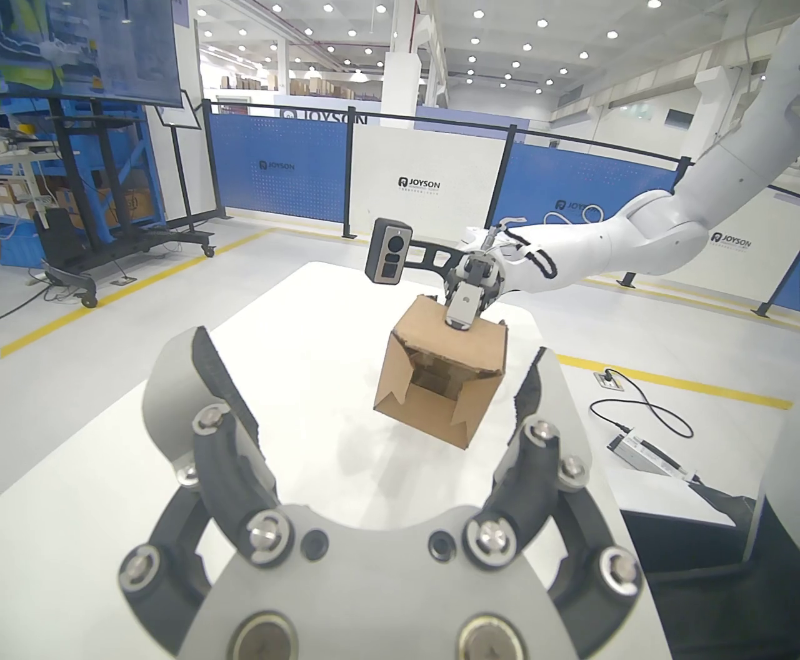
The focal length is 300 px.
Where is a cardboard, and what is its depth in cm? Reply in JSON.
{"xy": [440, 381], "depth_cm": 23.7}
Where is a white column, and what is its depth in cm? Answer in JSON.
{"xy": [282, 42], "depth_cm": 416.1}
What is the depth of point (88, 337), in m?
1.36
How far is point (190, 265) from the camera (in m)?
2.19
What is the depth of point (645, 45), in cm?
390.7
